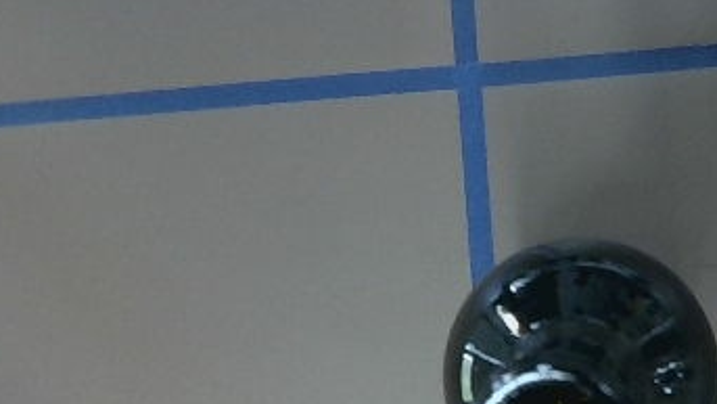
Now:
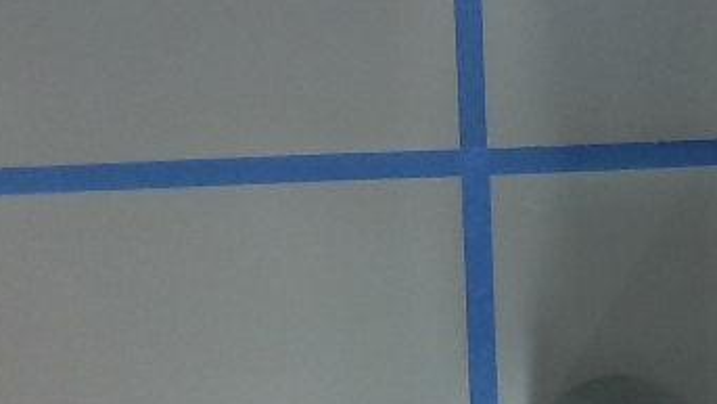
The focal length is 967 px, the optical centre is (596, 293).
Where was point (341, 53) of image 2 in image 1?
out of view
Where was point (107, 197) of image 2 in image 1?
[160, 119]
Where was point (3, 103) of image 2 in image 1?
[71, 42]
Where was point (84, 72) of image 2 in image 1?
[137, 12]
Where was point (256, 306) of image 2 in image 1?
[287, 207]
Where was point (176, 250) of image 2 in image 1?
[219, 161]
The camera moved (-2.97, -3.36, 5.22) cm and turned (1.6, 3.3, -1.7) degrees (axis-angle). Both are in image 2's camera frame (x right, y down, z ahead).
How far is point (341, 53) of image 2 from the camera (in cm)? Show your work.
In image 1: out of view, so can't triangulate
Depth by eye ≈ 34.7 cm
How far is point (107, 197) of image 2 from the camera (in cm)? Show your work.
In image 1: (160, 119)
Lens distortion: small
Without the rotation = (160, 119) rotated by (-1.6, -3.3, 1.7) degrees = (99, 128)
Disparity in y = 128 - 197 = -69 px
Pixels from centre = 128 - 293 = -165 px
Depth = (focal length × move down - pixels from centre × move ahead) / disparity = (967 × (-3.36) - (-165) × 5.22) / (-69) = (-3249.12 - (-861.3)) / (-69) = -2387.82 / (-69) = 34.6 cm
